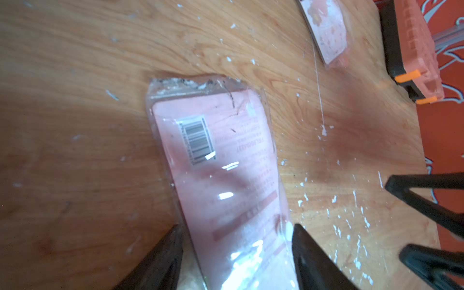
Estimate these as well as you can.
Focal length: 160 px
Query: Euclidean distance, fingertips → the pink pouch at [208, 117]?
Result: Estimated at 6.8 centimetres.
